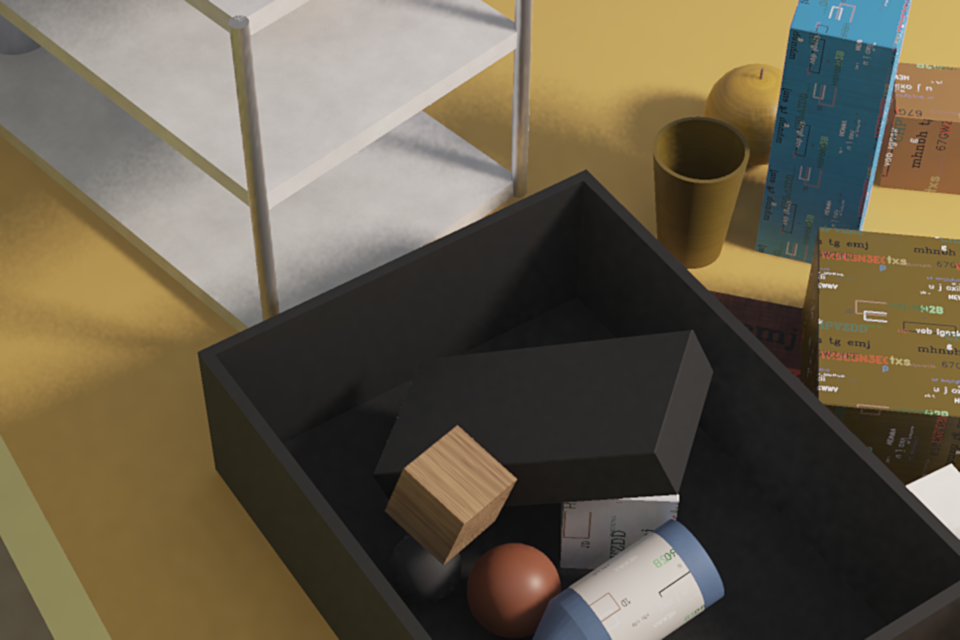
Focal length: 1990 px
Estimate the camera's range to the cup at (693,202). Use a full sentence.
The distance from the camera to the cup at (693,202) is 140 centimeters.
Give the depth of the box at (829,120) relative to the camera. Use a full sentence.
The box at (829,120) has a depth from the camera of 136 centimeters.
Estimate how far from the lens the ball at (512,589) is. Use a full sentence.
From the lens, the ball at (512,589) is about 120 centimeters away.
please estimate depth for the surface at (439,77)
Use a full sentence.
From where the picture was taken, the surface at (439,77) is about 136 centimeters away.
